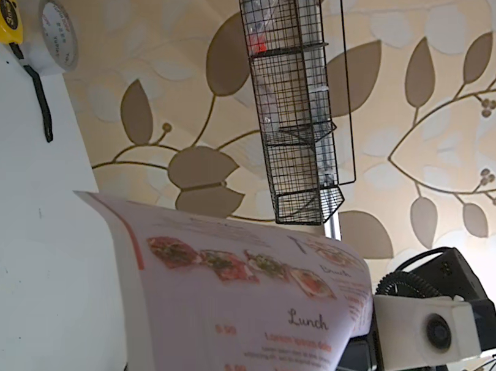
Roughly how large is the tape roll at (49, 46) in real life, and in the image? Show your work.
Real size ≈ 10.1 cm
Opposite edges: (41, 74), (66, 11)
Apparent size = √((66 - 41)² + (74 - 11)²) = 68 px
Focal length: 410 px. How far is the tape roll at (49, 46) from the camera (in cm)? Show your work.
Depth = focal length × real size / apparent size = 410 × 10.1 / 68 = 60.9 cm
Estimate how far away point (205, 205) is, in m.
0.814
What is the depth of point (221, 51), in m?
0.720
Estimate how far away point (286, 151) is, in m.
0.686
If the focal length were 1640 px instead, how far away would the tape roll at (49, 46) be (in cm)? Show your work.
Depth = focal length × real size / apparent size = 1640 × 10.1 / 68 = 243.6 cm
